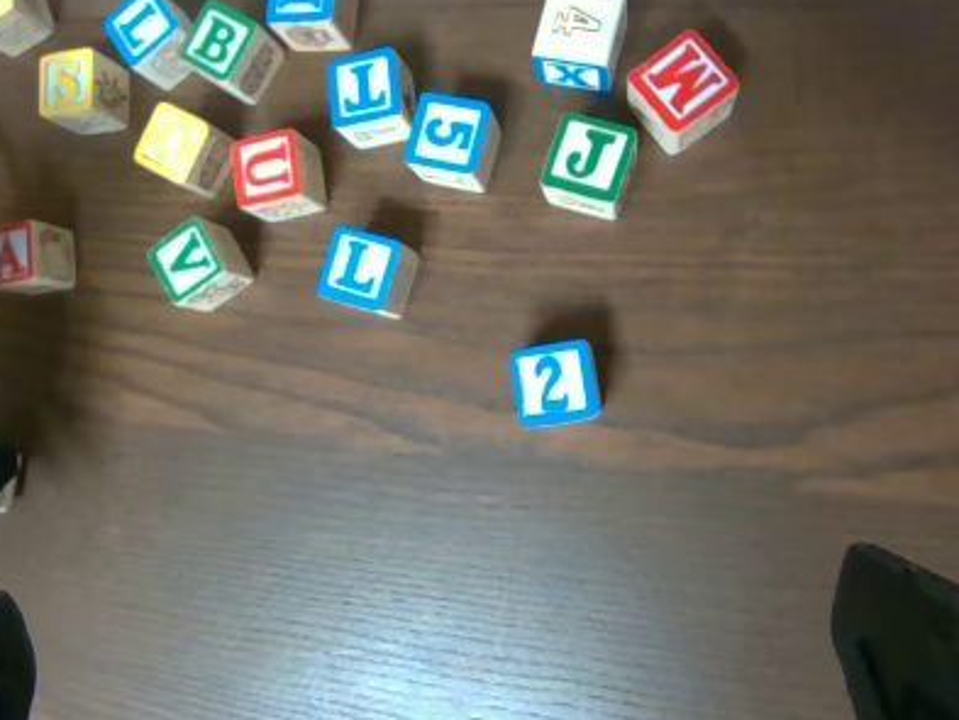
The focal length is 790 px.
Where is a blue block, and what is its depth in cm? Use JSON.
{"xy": [550, 369], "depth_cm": 30.0}
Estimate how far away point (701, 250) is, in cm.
31.6
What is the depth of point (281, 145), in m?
0.336
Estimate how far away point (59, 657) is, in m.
0.387
